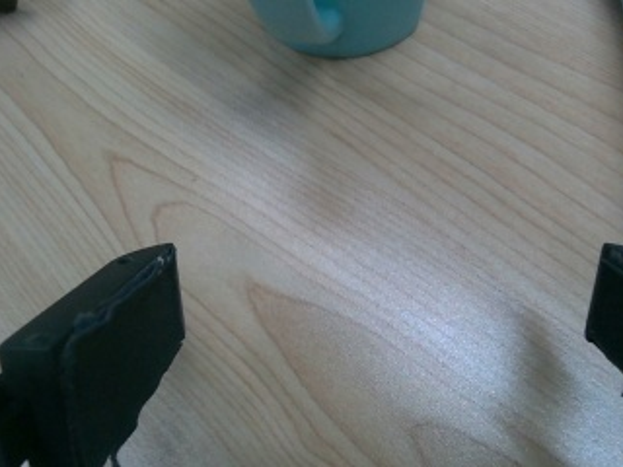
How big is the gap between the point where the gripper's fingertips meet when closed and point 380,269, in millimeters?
9

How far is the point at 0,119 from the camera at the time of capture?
0.17 metres

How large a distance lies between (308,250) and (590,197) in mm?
87

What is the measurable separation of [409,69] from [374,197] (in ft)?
0.19

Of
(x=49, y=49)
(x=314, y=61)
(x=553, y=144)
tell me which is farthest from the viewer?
(x=49, y=49)

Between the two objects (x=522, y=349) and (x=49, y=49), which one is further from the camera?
(x=49, y=49)

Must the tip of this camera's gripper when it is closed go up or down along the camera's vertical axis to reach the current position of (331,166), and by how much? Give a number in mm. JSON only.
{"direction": "up", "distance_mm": 30}

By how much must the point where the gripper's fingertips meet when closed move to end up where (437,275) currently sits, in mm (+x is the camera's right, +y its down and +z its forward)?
(18, 3, 6)

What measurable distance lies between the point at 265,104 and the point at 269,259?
2.39 inches

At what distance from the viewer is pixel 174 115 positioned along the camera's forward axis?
0.512 feet

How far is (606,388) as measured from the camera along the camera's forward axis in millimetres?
100

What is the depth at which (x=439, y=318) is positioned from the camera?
0.368 feet

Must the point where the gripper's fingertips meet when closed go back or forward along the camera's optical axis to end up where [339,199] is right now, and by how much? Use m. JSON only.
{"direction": "forward", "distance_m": 0.021}

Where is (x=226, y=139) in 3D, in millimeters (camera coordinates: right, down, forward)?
(-29, -33, 148)

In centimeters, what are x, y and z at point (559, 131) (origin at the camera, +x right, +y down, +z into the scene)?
(8.2, -3.4, 13.3)

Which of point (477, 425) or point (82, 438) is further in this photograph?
point (477, 425)

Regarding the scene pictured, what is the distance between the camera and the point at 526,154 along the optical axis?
0.429 feet

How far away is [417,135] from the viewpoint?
139mm

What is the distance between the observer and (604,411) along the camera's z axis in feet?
0.32

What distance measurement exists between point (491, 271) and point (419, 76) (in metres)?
0.08

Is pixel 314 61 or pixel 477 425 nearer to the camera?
pixel 477 425

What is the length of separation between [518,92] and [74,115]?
16.0cm

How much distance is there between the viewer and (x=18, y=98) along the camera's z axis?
0.17 metres

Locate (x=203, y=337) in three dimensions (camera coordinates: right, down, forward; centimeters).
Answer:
(-2.9, 2.9, 11.8)

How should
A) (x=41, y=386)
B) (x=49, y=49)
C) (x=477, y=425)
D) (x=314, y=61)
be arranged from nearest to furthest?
(x=41, y=386) < (x=477, y=425) < (x=314, y=61) < (x=49, y=49)

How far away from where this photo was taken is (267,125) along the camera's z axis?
0.487ft

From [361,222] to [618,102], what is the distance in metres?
0.10
